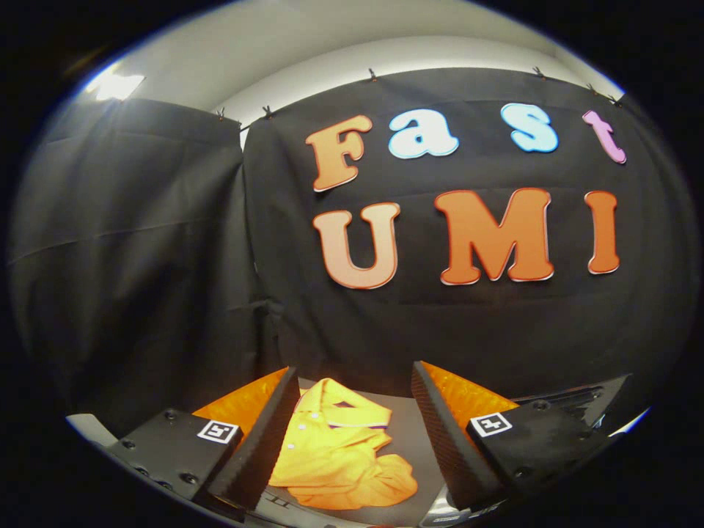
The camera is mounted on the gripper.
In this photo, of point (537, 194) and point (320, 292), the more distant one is point (320, 292).
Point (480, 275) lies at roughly 69.0 cm from the camera.
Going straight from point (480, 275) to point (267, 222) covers 88.7 cm.
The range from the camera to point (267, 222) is 101.3 cm.
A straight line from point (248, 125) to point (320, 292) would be 119.2 cm long.
